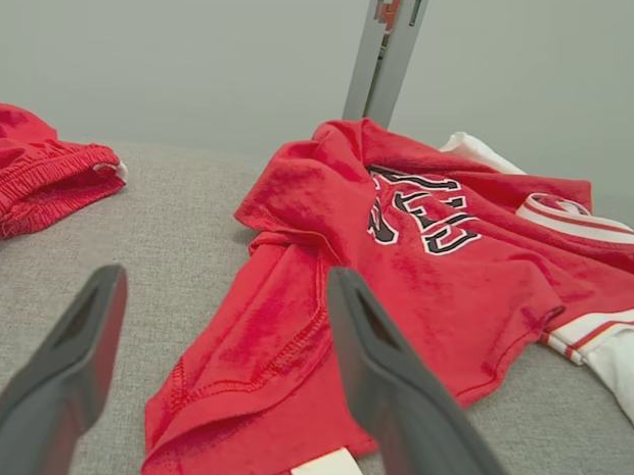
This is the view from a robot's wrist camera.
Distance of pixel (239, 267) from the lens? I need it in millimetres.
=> 312mm
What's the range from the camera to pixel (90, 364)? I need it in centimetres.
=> 7.6cm
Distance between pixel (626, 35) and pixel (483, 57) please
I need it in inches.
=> 8.1in
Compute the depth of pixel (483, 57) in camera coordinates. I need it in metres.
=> 0.803m
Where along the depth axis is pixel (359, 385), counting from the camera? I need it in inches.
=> 3.4in
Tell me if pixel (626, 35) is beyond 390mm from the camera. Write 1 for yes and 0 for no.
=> 1
